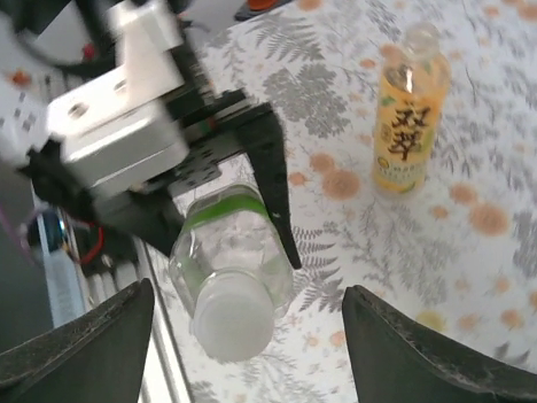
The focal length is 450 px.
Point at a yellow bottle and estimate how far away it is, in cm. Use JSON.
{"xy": [417, 75], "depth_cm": 39.2}
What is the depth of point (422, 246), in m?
0.508
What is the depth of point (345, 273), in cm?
50.8
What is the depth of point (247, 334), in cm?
18.2
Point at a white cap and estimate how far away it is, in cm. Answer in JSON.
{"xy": [233, 323], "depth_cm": 17.9}
